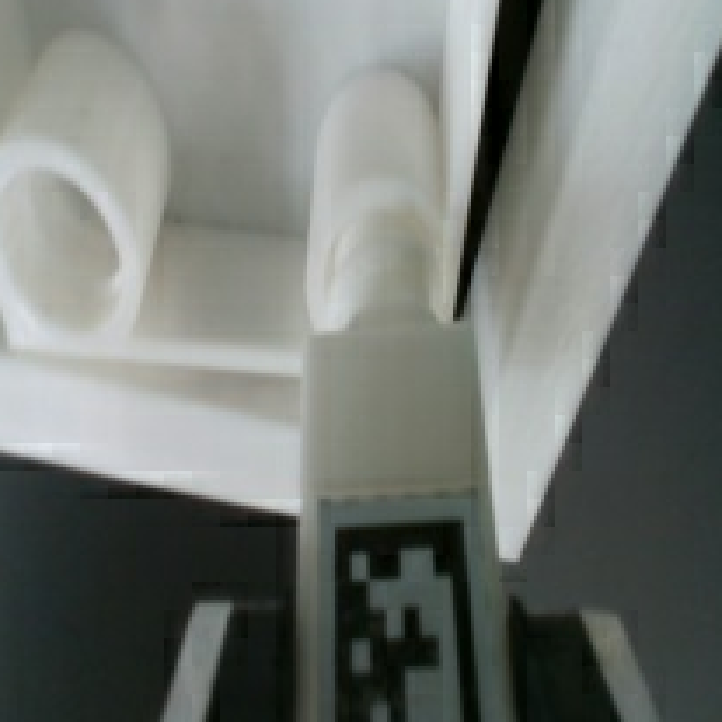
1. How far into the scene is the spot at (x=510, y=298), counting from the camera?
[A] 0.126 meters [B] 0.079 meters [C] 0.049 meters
[A]
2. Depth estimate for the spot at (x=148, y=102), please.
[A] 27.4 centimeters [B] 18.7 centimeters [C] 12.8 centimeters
[C]
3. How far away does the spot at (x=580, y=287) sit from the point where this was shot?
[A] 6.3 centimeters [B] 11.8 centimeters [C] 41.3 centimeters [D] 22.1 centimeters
[B]
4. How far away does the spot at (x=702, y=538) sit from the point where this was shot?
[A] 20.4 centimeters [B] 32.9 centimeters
[A]
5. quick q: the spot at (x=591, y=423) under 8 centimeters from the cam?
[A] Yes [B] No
[B]
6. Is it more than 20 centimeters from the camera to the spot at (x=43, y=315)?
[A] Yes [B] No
[B]
